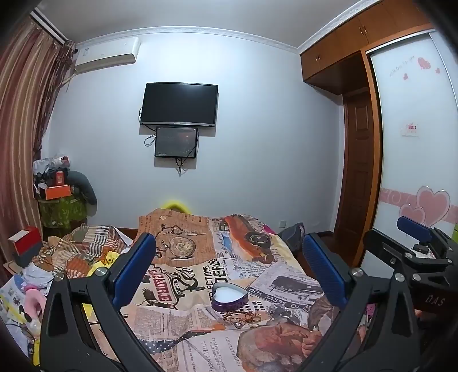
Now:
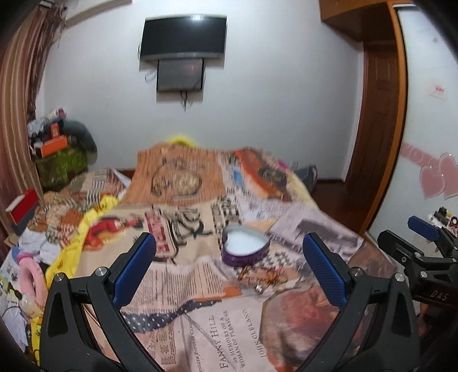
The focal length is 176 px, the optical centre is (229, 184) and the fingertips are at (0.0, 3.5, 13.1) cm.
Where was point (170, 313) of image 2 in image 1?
[173, 340]
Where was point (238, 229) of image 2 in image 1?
[225, 286]
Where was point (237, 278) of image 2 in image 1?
[222, 319]
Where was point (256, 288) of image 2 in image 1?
[236, 324]
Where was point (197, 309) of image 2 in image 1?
[194, 336]
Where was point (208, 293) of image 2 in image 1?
[201, 327]
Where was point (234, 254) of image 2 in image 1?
[221, 302]
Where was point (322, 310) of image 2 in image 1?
[284, 338]
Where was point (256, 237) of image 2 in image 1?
[238, 291]
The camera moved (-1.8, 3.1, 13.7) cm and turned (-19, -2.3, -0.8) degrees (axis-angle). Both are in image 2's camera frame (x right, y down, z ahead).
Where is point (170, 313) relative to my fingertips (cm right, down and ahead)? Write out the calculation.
Match in image 1: (173, 340)
Lens distortion: too large to triangulate
Depth ≈ 20.6 cm
Right of the camera ≈ -9.1 cm
Down from the camera ≈ 19.8 cm
From the fingertips = (right, down, depth) - fingertips = (-9.1, 19.8, 20.6) - (0.0, 3.5, 13.1) = (-9.1, 16.3, 7.5) cm
Between the fingers? no
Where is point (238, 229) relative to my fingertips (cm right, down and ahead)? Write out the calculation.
Match in image 1: (225, 286)
Lens distortion: too large to triangulate
Depth ≈ 37.7 cm
Right of the camera ≈ 2.0 cm
Down from the camera ≈ 9.9 cm
From the fingertips = (right, down, depth) - fingertips = (2.0, 9.9, 37.7) - (0.0, 3.5, 13.1) = (2.0, 6.4, 24.6) cm
Between the fingers? no
